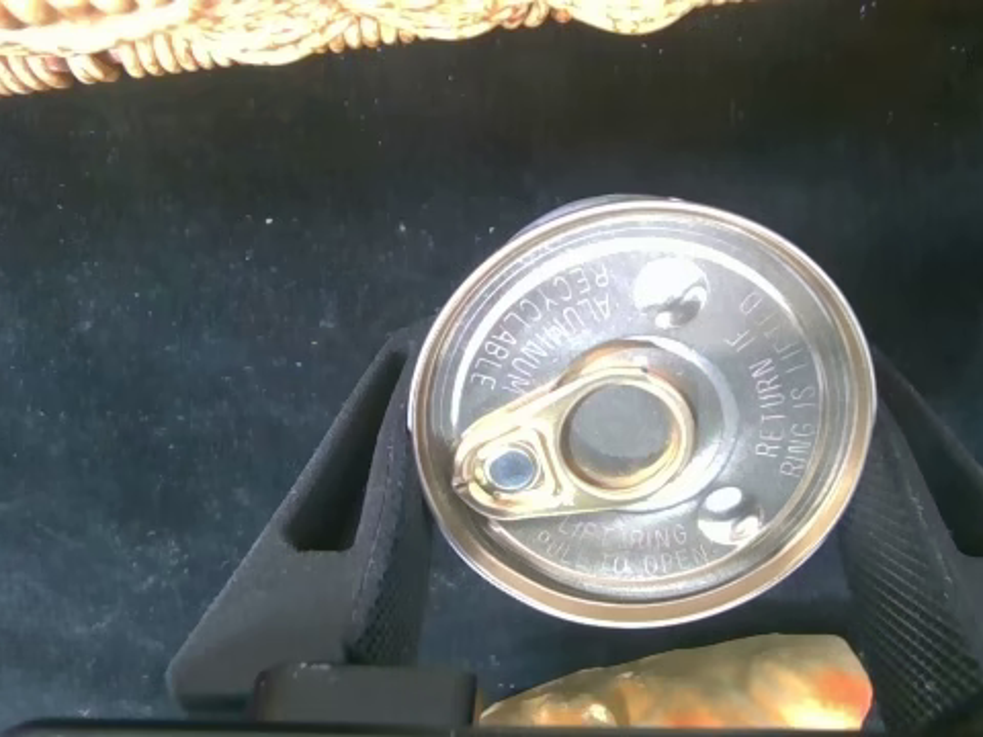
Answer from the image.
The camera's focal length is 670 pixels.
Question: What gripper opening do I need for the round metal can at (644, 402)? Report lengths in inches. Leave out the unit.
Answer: 2.7

